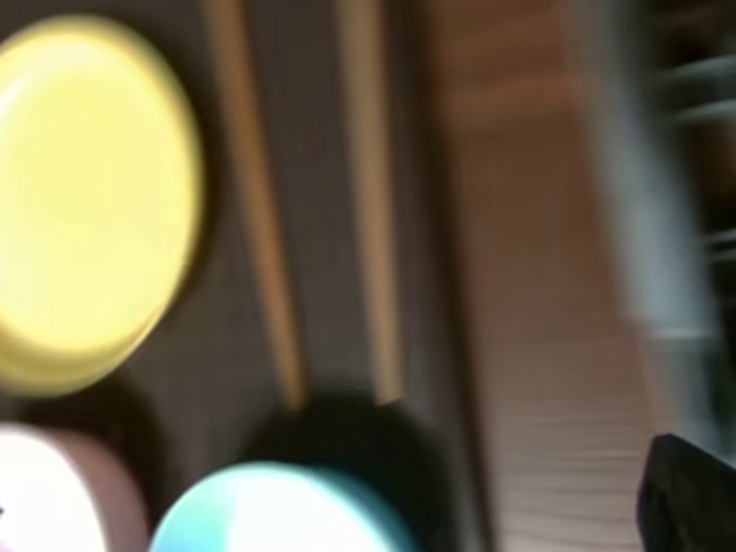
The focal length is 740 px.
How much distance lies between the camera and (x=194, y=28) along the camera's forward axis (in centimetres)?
35.3

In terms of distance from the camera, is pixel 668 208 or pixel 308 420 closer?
pixel 668 208

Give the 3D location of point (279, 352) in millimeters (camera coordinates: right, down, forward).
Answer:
(-41, 34, 336)

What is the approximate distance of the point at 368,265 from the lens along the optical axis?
321mm

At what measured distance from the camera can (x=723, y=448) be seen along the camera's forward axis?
0.650 ft

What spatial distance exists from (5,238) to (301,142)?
0.185 meters

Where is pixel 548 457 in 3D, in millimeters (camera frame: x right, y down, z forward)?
(69, 70, 298)

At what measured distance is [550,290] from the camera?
29.7 centimetres

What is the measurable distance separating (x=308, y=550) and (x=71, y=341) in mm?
162

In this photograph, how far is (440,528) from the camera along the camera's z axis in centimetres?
30.9

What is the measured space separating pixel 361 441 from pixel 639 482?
0.358 ft

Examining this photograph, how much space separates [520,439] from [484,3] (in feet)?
0.582

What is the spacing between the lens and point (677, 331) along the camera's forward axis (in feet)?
0.625

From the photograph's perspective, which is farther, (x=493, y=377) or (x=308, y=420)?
(x=308, y=420)

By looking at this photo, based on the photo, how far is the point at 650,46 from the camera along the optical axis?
278 millimetres

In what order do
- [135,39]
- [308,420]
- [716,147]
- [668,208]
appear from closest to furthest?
[668,208] < [716,147] < [308,420] < [135,39]

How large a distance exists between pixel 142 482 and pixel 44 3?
264mm

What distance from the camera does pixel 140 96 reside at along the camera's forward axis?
35.8 centimetres

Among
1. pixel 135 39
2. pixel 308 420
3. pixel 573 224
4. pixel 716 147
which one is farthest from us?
pixel 135 39

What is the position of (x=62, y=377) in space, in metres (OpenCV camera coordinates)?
(-0.155, 0.052, 0.366)

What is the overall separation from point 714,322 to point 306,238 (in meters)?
0.164

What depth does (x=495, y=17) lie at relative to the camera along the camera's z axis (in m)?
0.305
